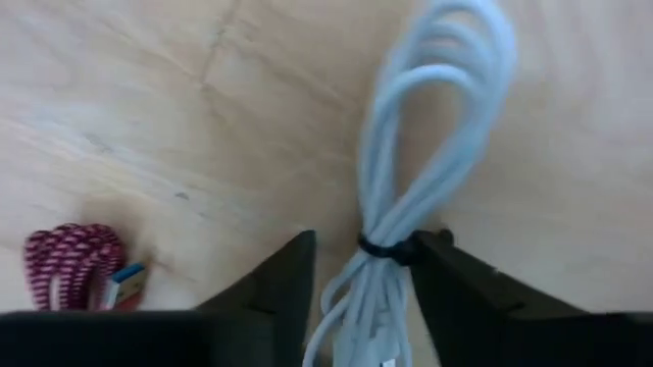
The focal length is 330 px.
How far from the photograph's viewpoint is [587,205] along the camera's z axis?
0.321 feet

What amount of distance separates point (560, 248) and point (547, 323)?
0.07 meters

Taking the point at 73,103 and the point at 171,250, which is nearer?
the point at 73,103

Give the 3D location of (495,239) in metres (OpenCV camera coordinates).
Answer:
(0.053, 0.017, 0.104)

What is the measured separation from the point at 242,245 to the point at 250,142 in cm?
3.6

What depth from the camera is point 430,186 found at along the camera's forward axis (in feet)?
0.29

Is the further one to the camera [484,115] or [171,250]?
[171,250]

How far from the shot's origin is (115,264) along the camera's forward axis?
0.11 meters

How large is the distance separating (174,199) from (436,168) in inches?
3.02

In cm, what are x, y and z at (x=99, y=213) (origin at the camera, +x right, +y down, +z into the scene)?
(-7.1, 0.9, 10.2)

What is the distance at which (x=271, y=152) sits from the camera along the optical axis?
0.304 ft

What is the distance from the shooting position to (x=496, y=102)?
3.20 inches

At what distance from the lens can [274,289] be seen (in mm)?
65

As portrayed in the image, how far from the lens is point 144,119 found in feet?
0.29

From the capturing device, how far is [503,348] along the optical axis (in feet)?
0.19

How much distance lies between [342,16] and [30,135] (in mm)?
92

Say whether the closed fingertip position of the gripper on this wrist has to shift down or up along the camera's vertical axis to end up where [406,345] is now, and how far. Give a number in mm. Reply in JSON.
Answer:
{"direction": "down", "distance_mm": 35}

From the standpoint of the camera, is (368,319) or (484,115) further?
(368,319)

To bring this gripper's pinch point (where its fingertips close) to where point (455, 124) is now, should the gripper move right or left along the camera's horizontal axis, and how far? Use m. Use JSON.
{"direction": "right", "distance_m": 0.023}

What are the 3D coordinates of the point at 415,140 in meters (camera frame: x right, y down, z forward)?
(0.024, -0.012, 0.089)

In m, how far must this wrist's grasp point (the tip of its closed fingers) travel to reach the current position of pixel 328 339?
0.04

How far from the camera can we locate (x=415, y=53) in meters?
0.08

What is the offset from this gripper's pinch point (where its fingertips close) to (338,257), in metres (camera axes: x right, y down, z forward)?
(-0.007, 0.005, -0.001)

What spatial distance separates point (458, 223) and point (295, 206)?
51mm
